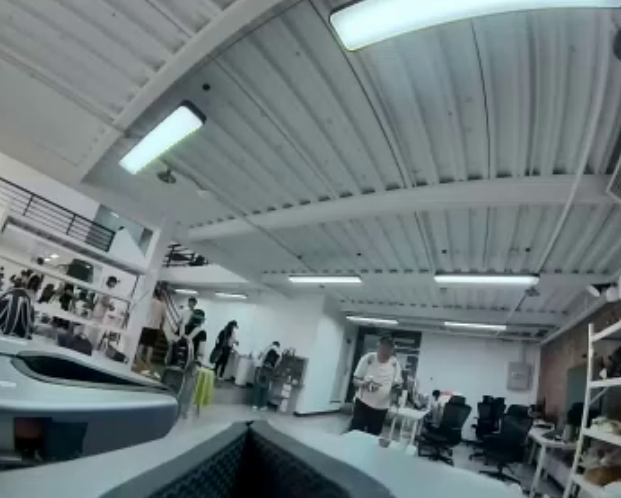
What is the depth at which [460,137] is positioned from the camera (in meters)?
1.971

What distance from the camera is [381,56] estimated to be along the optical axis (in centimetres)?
153.9

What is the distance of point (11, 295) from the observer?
3.558ft

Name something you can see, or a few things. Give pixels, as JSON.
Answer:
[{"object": "person", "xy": [376, 385]}]

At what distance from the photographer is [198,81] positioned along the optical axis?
179.8 centimetres

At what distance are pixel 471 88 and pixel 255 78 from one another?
4.643ft

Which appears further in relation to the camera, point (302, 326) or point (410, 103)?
point (302, 326)

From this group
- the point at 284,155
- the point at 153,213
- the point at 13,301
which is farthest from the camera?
the point at 153,213

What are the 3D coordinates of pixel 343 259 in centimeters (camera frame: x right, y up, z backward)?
(55.3, -17.3, -456.7)

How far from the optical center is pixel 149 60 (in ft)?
5.215

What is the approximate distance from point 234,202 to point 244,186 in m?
0.469

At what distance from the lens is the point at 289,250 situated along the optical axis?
4591 millimetres

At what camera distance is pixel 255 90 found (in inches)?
74.06

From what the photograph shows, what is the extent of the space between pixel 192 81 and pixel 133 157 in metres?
0.863

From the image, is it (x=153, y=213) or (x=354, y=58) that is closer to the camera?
(x=354, y=58)

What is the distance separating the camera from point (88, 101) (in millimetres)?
1863

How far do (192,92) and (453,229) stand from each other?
2.972 metres

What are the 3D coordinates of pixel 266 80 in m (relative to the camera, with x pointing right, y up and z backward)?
(-0.263, 1.199, -1.789)
